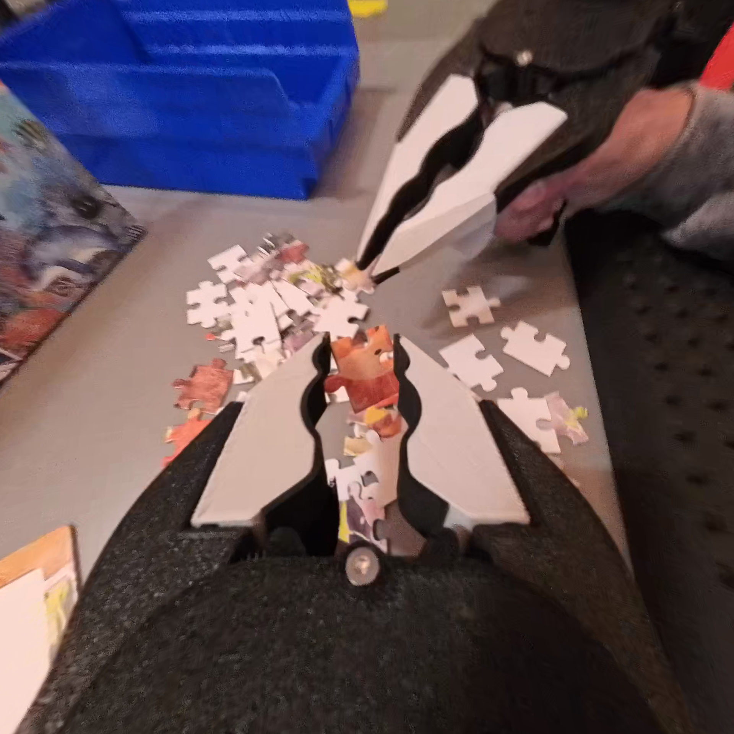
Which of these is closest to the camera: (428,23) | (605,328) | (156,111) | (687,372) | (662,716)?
(662,716)

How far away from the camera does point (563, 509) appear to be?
0.065m

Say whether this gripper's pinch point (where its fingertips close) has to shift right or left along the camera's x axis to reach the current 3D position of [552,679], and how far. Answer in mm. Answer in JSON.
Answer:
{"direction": "right", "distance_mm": 24}

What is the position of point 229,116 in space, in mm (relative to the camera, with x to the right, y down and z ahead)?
(-110, -200, 245)

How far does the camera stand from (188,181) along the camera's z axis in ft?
1.027

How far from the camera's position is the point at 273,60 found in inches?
14.27

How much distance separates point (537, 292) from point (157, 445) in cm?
29.3

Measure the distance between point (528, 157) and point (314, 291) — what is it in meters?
0.167

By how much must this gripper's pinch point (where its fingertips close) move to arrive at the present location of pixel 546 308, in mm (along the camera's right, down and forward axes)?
(137, -30, 81)

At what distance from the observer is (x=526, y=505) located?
6.5cm

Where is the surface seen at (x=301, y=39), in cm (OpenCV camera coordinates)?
(-7.4, -36.9, 34.7)

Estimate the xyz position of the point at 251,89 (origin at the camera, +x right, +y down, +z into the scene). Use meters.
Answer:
(-0.084, -0.202, 0.224)

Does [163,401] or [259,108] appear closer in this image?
[163,401]

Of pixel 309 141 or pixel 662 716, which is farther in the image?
pixel 309 141

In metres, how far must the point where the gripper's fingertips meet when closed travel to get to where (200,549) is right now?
0.111

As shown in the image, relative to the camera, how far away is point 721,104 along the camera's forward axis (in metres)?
0.174

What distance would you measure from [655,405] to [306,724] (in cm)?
22.4

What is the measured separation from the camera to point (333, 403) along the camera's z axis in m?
0.206

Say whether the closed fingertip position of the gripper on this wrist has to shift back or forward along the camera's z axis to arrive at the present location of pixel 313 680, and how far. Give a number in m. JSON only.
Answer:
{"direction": "back", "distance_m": 0.113}

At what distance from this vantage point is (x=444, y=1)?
0.557m

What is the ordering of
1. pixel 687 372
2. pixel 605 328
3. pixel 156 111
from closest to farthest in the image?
pixel 687 372
pixel 605 328
pixel 156 111

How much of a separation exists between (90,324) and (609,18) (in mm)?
359

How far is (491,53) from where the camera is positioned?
143 millimetres

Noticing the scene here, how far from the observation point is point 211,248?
0.928 feet

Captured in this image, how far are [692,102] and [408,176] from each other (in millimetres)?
176

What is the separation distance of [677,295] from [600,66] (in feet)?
0.542
